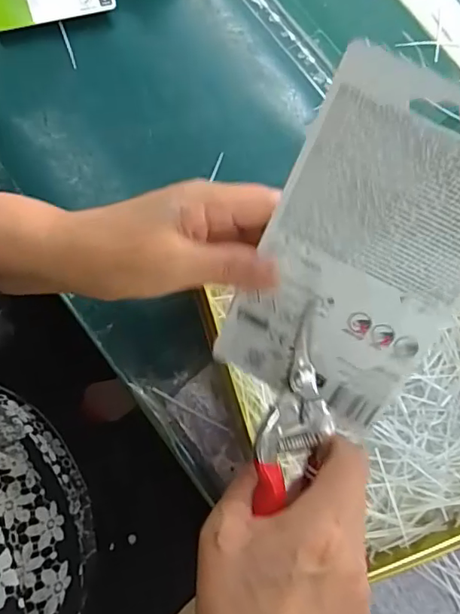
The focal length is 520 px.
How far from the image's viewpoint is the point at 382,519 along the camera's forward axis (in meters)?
0.346

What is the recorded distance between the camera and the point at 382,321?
0.854 ft

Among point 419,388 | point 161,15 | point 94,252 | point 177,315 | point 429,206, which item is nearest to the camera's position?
point 429,206

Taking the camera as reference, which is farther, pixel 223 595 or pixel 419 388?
pixel 419 388

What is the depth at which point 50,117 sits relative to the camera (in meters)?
0.408

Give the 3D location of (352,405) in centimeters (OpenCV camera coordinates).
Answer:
(6.8, 5.4, 28.7)

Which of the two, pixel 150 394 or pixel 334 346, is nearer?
pixel 334 346

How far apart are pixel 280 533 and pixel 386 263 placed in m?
0.138

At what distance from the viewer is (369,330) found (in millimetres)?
265

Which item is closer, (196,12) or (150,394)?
(150,394)

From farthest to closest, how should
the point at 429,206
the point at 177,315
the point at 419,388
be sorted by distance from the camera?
the point at 177,315, the point at 419,388, the point at 429,206

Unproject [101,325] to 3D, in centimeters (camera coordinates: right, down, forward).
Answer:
(-9.5, 1.3, 38.8)

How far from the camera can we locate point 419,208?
0.230m

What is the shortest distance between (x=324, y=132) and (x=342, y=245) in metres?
0.054

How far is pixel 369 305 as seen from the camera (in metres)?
0.260

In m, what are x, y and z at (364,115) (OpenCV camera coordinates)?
(0.059, -0.084, 0.221)

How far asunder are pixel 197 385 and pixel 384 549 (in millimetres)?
165

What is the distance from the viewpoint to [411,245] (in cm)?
23.8

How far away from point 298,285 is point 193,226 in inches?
2.45

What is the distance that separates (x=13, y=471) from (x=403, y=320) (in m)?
0.242

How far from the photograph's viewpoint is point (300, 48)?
17.60 inches

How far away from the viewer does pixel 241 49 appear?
441 millimetres

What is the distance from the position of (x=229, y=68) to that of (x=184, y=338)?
232 millimetres
